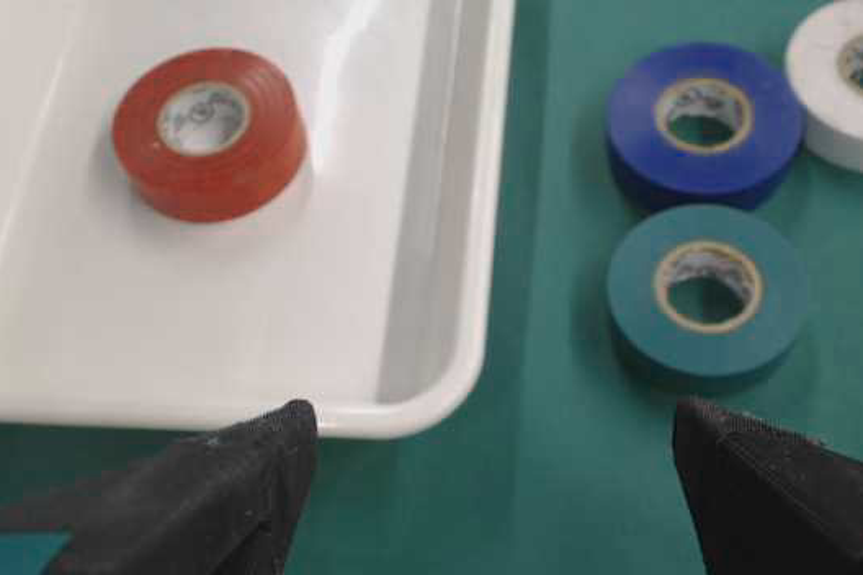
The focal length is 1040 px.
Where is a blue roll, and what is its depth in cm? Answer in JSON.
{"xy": [695, 80], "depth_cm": 41.6}
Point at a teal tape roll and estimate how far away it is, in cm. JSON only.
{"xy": [677, 245], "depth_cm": 38.3}
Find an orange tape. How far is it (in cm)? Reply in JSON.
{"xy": [208, 129], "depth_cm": 43.4}
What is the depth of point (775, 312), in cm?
36.8
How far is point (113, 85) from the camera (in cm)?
45.3
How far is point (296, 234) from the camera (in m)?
0.412
